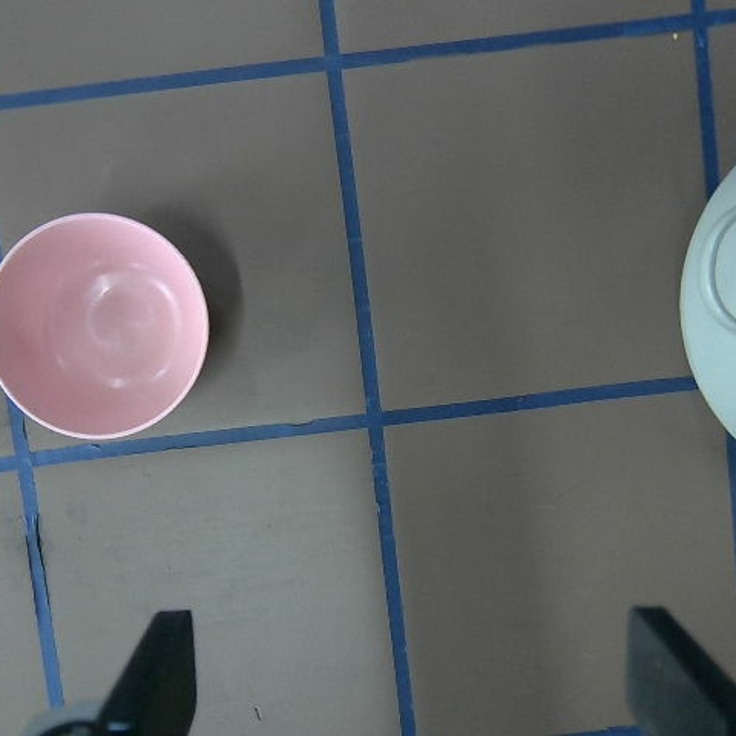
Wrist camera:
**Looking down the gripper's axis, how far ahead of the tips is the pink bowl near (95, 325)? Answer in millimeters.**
317

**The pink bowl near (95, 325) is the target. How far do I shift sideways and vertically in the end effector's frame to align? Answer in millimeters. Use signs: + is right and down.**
-181, -54

